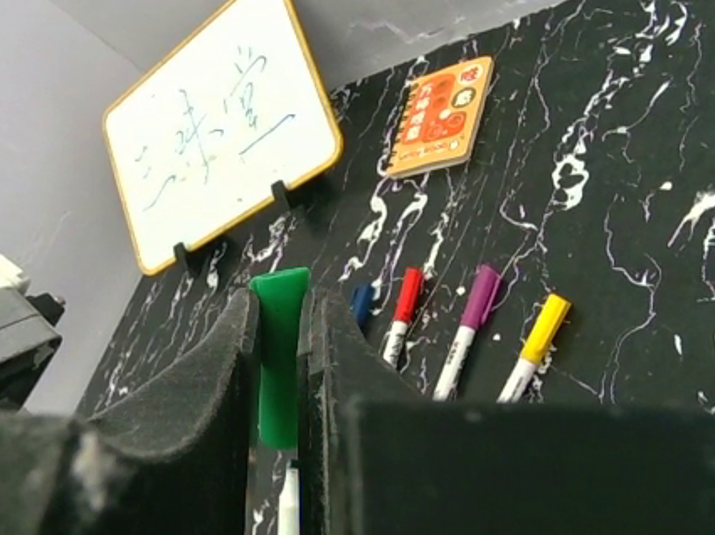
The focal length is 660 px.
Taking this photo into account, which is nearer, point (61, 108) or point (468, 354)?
point (468, 354)

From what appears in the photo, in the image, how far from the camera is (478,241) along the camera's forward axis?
0.45 m

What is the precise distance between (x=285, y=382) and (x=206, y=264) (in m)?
0.58

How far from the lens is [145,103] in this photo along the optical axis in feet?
2.36

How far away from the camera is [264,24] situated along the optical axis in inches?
24.41

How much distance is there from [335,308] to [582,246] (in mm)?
292

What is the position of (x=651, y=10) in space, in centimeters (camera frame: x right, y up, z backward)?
(19.8, 17.3, -44.3)

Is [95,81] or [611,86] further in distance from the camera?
[95,81]

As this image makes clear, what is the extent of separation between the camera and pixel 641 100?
1.348 feet

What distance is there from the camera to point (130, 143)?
2.417 ft

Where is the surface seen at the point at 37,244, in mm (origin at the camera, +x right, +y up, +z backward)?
(-374, 26, -753)

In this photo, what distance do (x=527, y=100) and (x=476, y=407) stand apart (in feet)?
1.58

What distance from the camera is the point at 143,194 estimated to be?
72.4 centimetres

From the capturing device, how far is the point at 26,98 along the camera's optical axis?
0.75 m

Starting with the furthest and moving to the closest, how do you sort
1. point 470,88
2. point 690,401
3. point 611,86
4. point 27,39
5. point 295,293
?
point 27,39
point 470,88
point 611,86
point 690,401
point 295,293

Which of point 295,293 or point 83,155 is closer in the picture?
point 295,293

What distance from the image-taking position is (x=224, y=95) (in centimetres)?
65.4

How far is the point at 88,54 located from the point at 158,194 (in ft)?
0.80

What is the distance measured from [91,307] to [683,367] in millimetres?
673

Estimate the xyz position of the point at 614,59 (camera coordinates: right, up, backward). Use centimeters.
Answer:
(17.3, 14.0, -44.4)

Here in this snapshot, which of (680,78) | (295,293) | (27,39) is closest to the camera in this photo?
(295,293)

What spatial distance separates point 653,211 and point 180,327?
46.8cm

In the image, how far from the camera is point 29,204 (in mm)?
747
